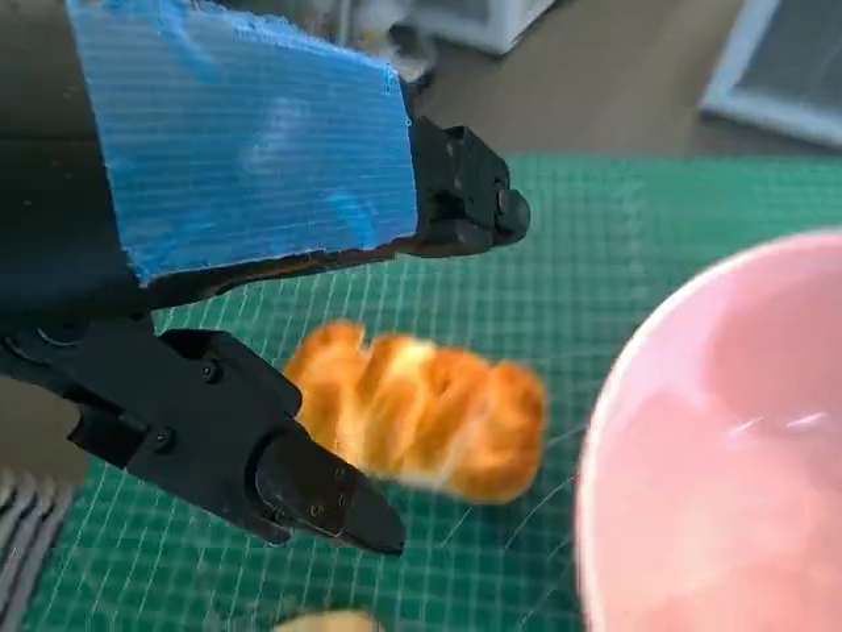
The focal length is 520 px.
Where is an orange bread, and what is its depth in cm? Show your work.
Pixel: (425, 415)
Edges: (396, 479), (431, 343)
Apparent size = sqrt((431 - 396)**2 + (479 - 343)**2) = 140 px
True size ~ 6.0 cm
Depth = focal length * true size / apparent size = 520 * 6.0 / 140 = 22.3 cm
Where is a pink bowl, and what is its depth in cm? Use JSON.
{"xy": [708, 500], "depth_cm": 21.4}
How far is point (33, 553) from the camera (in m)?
0.230
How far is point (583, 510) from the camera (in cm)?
13.3
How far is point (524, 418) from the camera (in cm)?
21.6
